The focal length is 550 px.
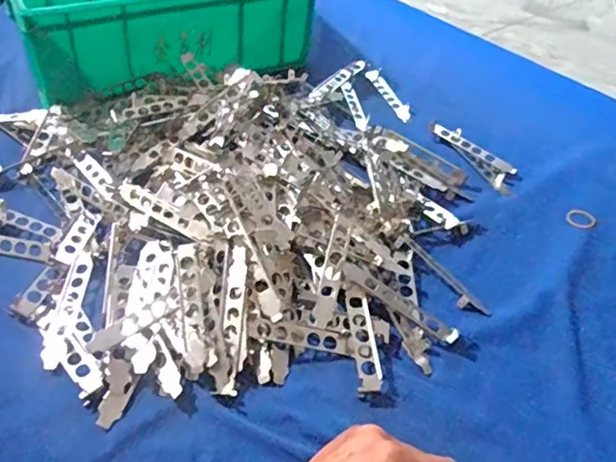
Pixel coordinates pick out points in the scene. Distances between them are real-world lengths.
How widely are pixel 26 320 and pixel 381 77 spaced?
608 mm

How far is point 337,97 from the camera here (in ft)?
2.577

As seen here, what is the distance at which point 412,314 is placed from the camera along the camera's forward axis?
0.525 meters

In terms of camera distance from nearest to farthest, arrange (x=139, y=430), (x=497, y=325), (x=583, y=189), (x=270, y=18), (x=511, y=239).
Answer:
(x=139, y=430), (x=497, y=325), (x=511, y=239), (x=583, y=189), (x=270, y=18)

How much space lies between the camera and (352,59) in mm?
908

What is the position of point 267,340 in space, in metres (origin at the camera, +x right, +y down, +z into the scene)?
(-0.037, 0.096, 0.489)

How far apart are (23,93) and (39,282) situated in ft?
1.161

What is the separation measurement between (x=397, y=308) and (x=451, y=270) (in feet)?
0.309

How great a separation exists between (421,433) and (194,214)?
0.285 metres

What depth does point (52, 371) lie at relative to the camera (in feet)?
1.510

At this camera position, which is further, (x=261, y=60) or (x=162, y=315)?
(x=261, y=60)

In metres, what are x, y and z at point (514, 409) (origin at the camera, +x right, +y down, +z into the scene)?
(0.173, 0.150, 0.487)

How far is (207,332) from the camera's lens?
48.1 cm

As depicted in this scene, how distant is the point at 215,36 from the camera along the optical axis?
76.0 centimetres

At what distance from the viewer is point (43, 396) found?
0.447 m

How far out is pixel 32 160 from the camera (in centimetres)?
63.8

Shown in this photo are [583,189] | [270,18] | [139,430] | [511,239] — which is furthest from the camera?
[270,18]

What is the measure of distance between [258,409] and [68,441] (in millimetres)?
149

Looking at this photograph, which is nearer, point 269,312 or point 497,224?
point 269,312

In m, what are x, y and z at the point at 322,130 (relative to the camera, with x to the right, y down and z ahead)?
(0.018, -0.134, 0.724)

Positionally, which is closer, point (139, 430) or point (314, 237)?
point (139, 430)

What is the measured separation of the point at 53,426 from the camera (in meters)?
0.430

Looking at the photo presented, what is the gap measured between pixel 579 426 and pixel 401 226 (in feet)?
0.786
